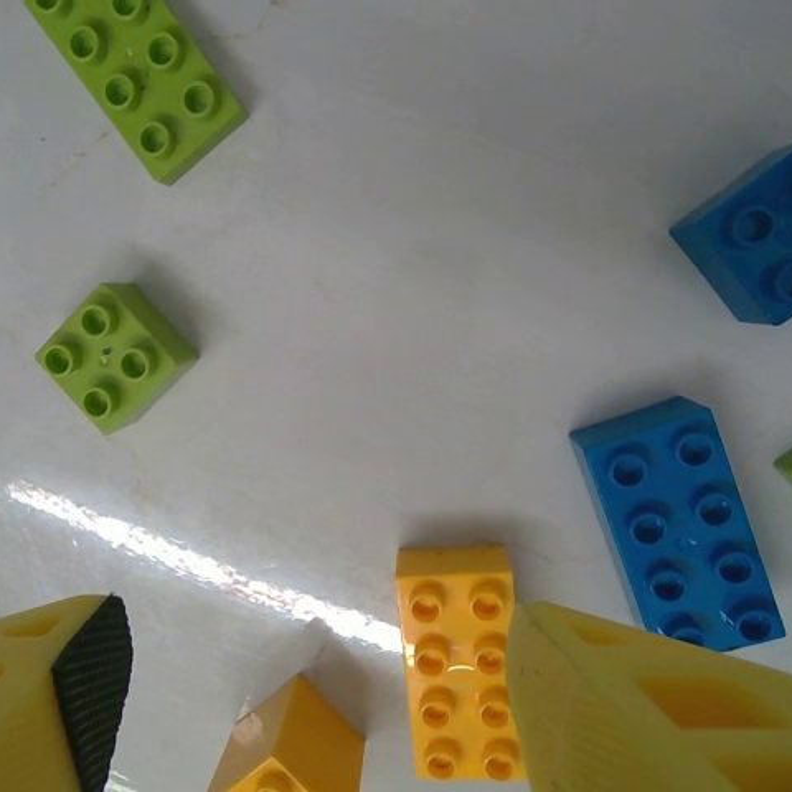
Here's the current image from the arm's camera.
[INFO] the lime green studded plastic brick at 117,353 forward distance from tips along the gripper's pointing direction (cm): 9.9
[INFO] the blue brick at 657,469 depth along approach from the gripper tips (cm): 6.9
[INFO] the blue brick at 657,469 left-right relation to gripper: right
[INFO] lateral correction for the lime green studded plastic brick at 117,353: left
